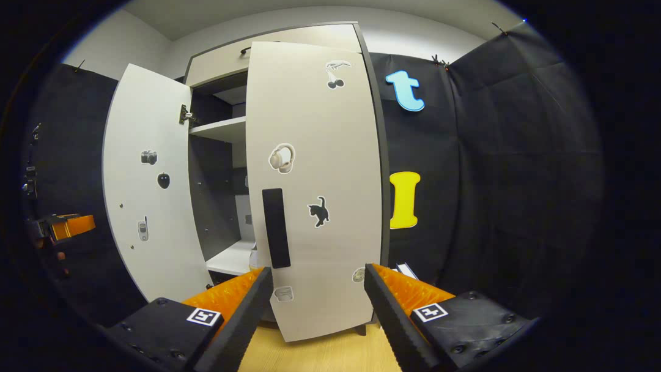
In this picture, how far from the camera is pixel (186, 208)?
15.7 inches
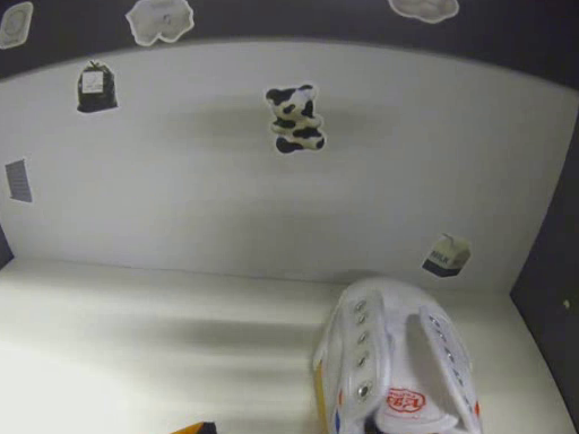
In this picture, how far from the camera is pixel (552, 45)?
7.2 inches
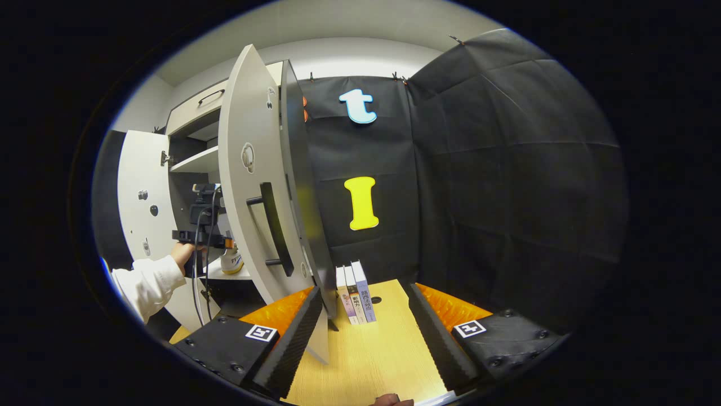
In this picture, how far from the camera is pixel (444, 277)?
36.1 inches
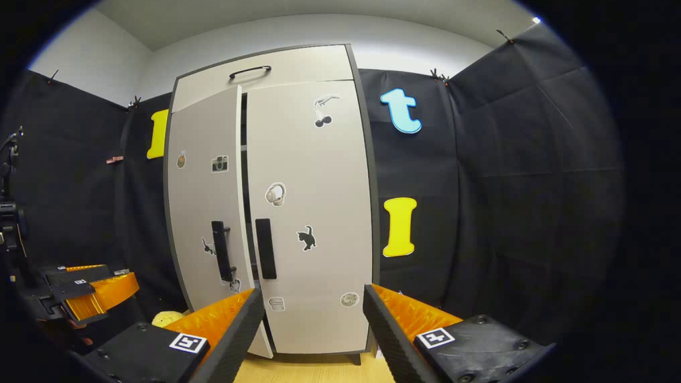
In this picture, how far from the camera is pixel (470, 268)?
36.2 inches
